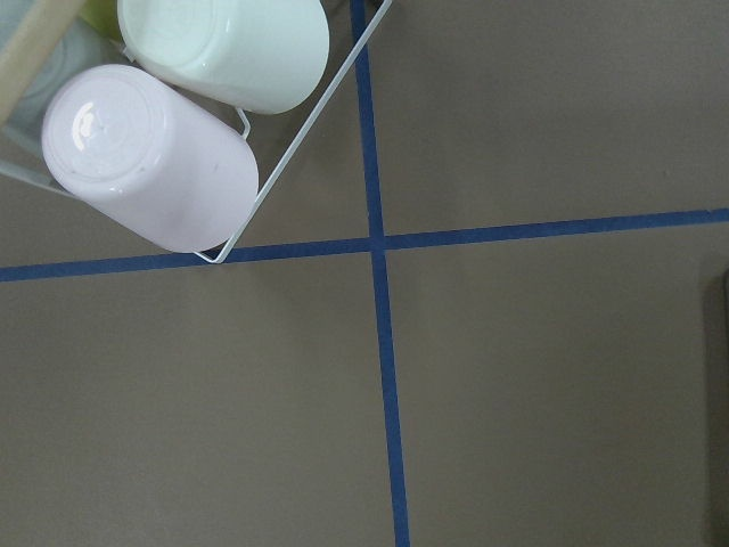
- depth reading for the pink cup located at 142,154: 20.7 centimeters.
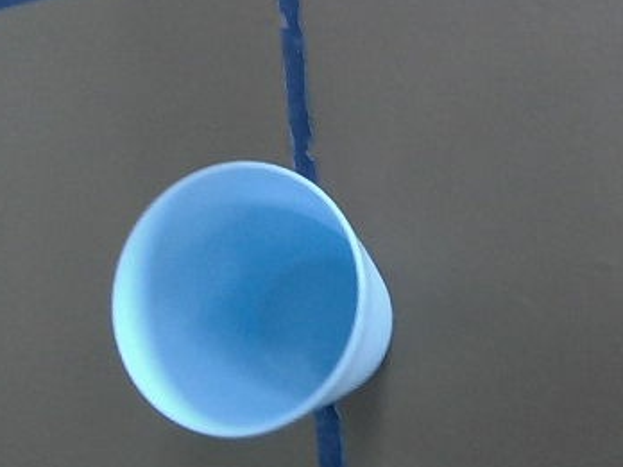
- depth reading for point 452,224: 30.6 centimeters.
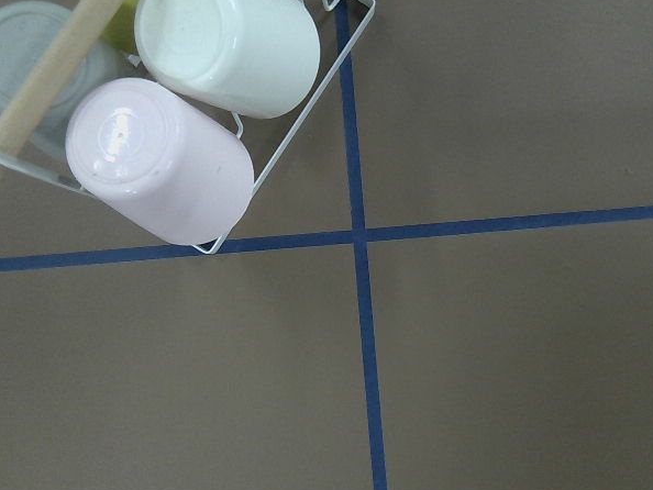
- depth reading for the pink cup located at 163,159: 22.4 centimeters.
